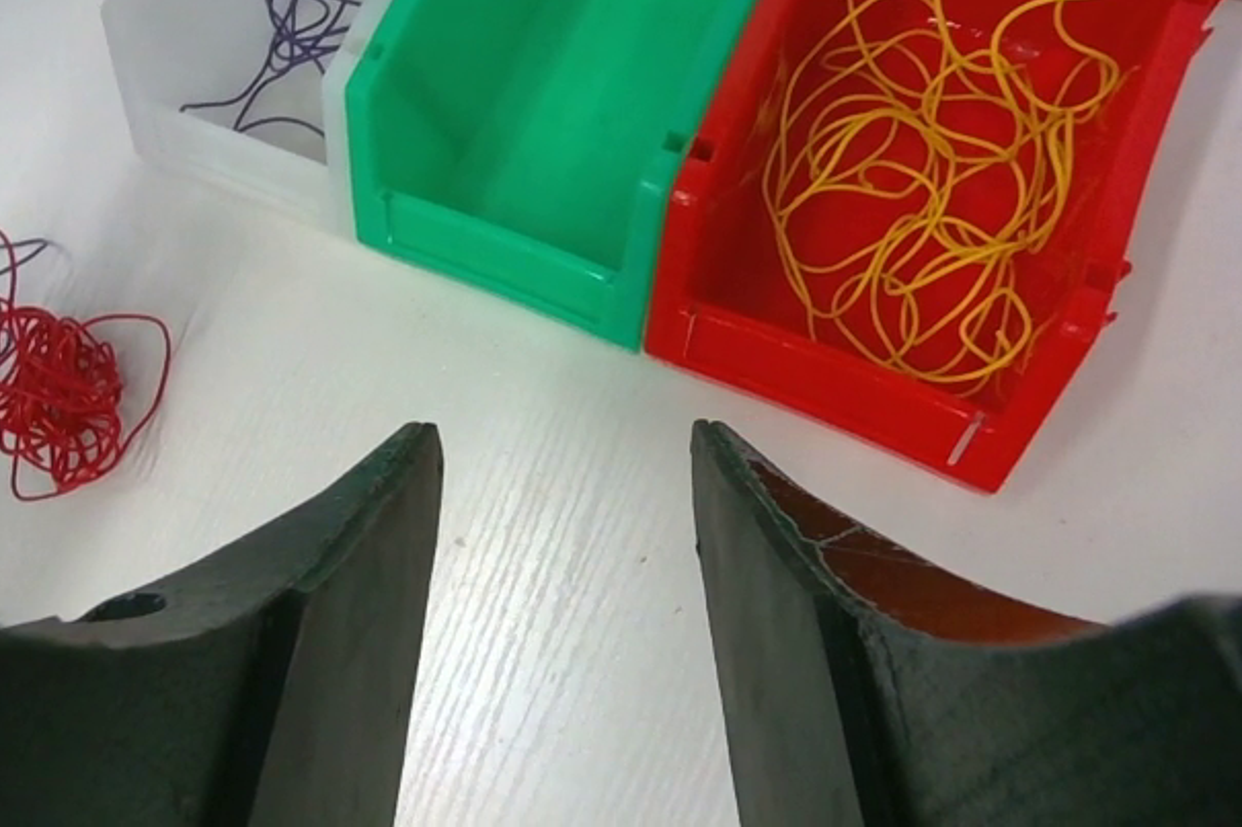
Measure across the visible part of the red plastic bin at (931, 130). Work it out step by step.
True size ~ 11.8 cm
Edge pixels: (732, 61), (1137, 202)
Size in pixels = sqrt((1137 - 732)**2 + (202 - 61)**2) = 429 px
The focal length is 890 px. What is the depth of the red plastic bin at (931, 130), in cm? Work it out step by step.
Distance = focal length * true size / size in pixels = 890 * 11.8 / 429 = 24.5 cm
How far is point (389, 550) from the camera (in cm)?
10.5
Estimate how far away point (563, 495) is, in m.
0.329
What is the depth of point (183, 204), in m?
0.406
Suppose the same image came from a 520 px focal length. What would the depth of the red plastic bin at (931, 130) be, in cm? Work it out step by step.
Distance = focal length * true size / size in pixels = 520 * 11.8 / 429 = 14.3 cm
